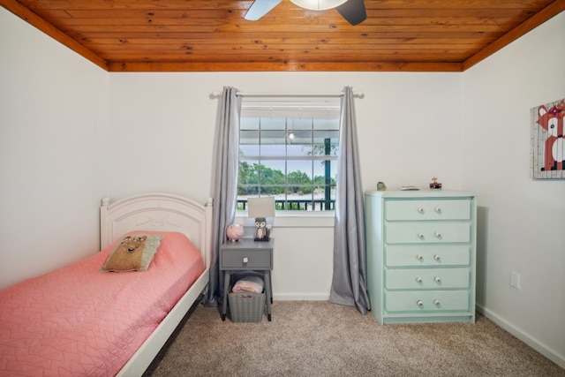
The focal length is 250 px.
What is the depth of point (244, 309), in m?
2.04
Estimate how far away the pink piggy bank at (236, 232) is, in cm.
222.1
